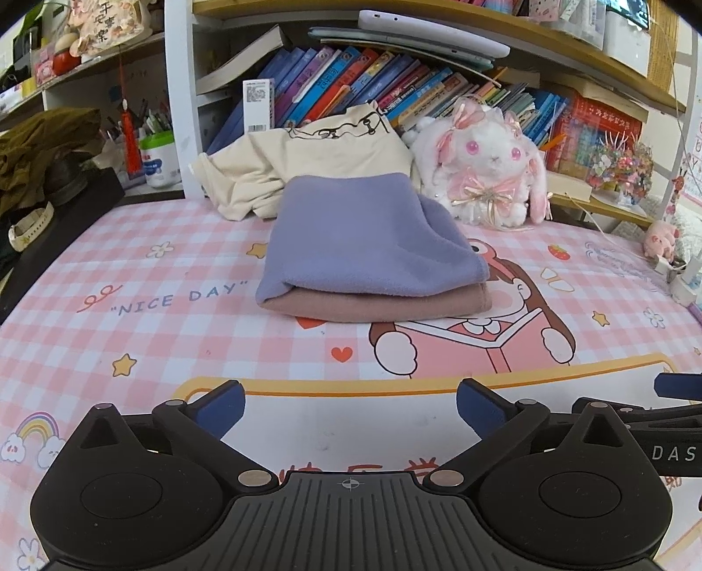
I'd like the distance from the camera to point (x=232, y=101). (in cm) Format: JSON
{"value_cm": 50.8}
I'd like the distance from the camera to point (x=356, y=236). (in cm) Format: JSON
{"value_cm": 28.8}
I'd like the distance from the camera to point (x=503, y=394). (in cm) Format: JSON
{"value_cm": 22.6}
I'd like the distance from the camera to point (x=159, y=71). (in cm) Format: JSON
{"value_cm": 52.8}
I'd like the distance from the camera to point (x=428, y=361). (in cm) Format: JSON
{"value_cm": 24.9}
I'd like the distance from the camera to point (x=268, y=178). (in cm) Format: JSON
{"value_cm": 42.4}
